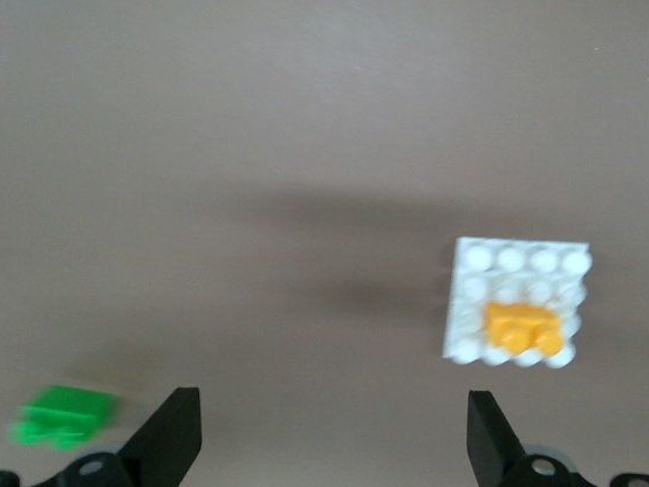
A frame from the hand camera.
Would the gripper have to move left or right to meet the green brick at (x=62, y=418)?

Easy: left.

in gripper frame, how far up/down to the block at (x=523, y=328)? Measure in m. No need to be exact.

The up/down move of the end effector in its own frame that lines it up with the block at (x=523, y=328) is 0.05 metres down.

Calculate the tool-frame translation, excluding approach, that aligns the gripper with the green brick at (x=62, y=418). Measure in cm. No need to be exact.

It's 28 centimetres to the left and 14 centimetres down.

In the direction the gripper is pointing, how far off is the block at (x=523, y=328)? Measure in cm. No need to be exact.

Something like 25 centimetres.

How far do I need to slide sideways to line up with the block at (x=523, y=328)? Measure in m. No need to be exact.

From here, 0.16 metres to the right.

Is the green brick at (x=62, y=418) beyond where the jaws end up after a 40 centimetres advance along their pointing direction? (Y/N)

N.

